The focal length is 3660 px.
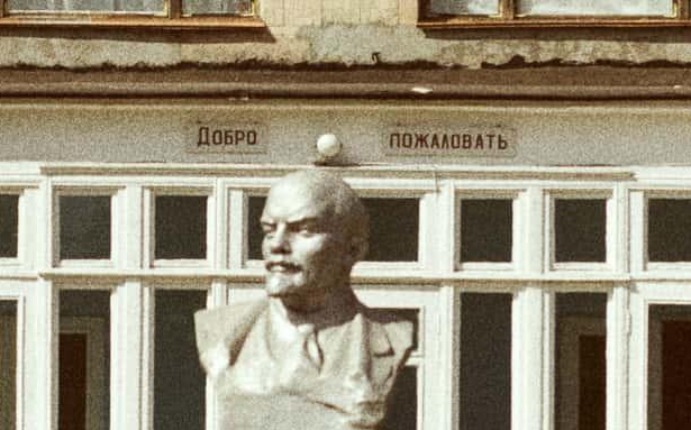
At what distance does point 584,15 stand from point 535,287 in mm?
1651

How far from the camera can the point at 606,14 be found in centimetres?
2160

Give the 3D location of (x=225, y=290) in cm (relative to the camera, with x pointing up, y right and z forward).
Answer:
(-44, -70, 2127)

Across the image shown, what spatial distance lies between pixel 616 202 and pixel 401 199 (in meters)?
1.25

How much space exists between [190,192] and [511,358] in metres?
2.11

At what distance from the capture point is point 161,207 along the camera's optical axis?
2141cm

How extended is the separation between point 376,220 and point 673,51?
200cm

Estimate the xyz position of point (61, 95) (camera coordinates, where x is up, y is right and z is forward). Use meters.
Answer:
(0.69, -1.65, 21.22)

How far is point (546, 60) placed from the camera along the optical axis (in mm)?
21421

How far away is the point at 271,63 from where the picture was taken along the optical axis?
842 inches

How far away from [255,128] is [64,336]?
1.66m

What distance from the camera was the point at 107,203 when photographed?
843 inches

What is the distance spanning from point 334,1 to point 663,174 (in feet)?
7.12

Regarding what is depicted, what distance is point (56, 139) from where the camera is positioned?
70.1 feet

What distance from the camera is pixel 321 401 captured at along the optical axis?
1539cm

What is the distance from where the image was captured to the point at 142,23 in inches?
845

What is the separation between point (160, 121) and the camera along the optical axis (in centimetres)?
2131

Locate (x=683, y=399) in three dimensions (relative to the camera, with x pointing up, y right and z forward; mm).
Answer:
(-1077, 1977, 21397)
